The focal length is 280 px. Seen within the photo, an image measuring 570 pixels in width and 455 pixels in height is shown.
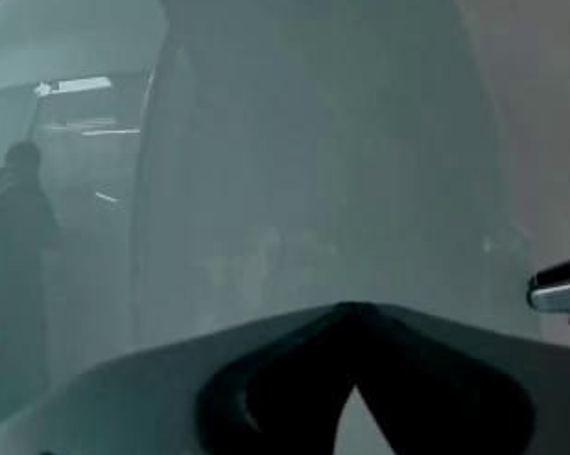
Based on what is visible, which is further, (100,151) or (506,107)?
(506,107)

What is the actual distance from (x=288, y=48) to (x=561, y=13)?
1316mm

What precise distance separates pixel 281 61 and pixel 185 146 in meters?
0.217

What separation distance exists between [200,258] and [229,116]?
21.3 centimetres

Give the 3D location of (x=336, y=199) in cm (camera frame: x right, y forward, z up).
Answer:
(7.7, 41.7, 4.1)

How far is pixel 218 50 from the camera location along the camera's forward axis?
1.394 feet

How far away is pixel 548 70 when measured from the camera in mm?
560

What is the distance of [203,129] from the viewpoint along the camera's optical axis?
0.410 m

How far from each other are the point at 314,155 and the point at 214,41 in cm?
27.4

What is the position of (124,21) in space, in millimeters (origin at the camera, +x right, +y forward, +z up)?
(-329, 425, 363)

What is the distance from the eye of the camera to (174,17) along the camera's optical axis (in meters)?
0.430

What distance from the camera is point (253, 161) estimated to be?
1.346 feet

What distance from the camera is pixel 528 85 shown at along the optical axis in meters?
0.558

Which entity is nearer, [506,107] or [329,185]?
[329,185]

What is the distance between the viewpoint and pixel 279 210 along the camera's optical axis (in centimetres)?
40.7

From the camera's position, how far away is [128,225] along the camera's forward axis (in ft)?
1.324

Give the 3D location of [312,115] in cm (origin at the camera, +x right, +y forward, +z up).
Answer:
(4.0, 42.8, 18.2)

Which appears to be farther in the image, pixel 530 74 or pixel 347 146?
pixel 530 74

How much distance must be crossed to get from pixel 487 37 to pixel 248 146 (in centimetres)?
83.3

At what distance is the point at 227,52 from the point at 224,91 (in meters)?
0.081

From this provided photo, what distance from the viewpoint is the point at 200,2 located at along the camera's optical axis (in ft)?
1.430
